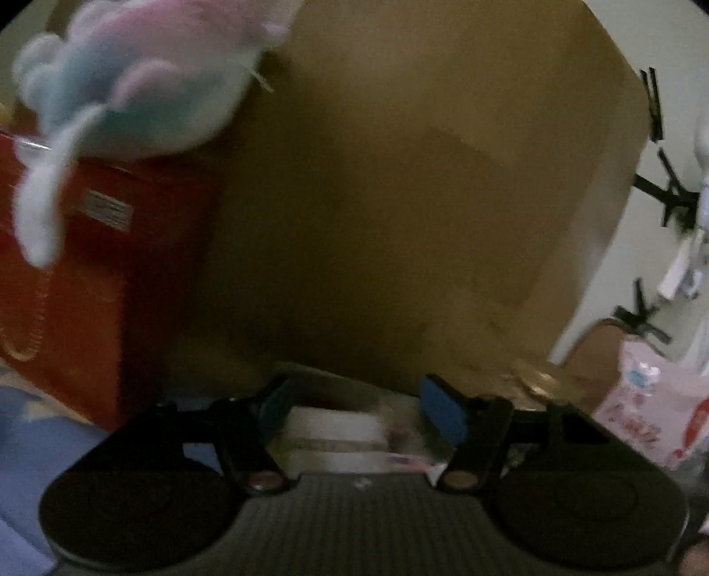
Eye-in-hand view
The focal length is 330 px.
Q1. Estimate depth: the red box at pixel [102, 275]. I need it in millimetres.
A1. Around 152mm.

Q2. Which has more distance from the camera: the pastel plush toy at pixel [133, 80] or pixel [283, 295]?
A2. I'd go with pixel [283, 295].

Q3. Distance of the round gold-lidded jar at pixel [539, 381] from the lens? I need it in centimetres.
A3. Somewhere near 28.7cm.

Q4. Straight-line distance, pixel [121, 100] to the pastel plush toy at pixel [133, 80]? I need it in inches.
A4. Roughly 0.4in.

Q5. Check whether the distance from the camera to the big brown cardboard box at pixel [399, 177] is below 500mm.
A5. yes

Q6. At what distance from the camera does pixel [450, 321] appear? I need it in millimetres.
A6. Estimated at 328mm.

